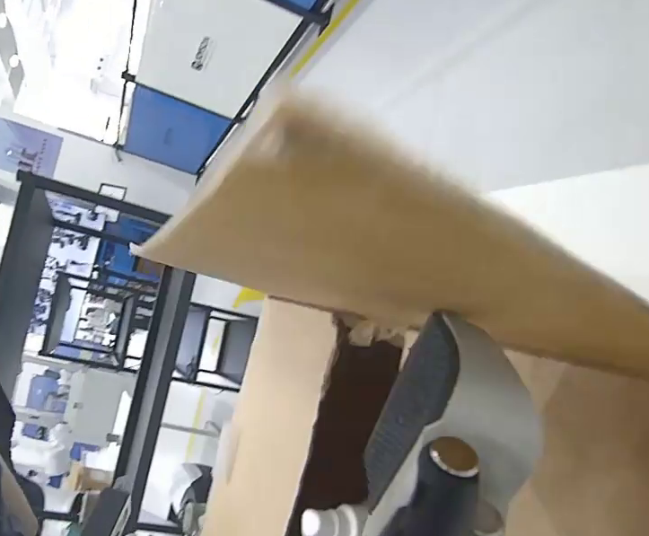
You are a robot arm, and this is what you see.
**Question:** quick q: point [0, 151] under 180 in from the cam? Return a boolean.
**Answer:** true

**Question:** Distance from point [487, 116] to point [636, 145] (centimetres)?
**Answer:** Around 48.6 cm.

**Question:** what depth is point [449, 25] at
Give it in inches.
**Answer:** About 68.9 in from the camera.

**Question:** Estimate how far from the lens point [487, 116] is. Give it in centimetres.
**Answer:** That's 144.5 cm.

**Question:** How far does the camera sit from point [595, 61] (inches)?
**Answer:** That's 45.9 in.

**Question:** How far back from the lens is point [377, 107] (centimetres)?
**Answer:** It's 206.1 cm away.

